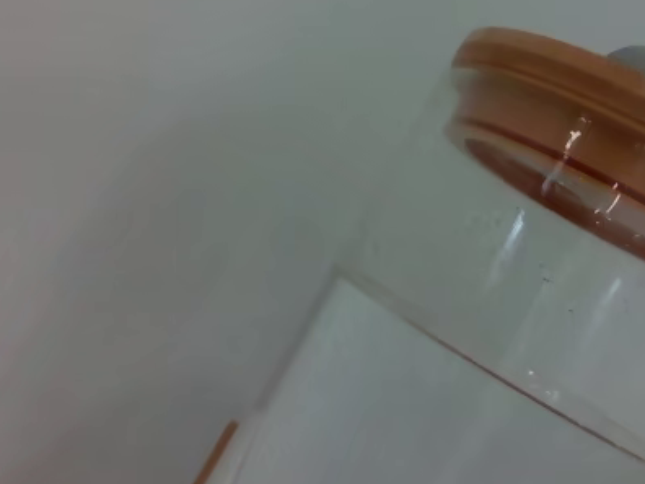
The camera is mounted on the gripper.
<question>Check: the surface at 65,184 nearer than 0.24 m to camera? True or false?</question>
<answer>False.</answer>
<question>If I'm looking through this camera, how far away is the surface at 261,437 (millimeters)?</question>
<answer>334</answer>
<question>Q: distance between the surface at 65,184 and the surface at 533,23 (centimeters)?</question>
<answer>22.7</answer>
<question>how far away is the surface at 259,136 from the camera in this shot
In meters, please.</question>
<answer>0.432</answer>
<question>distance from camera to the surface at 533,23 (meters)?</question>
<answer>0.466</answer>
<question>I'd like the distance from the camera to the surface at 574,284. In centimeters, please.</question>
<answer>28.8</answer>
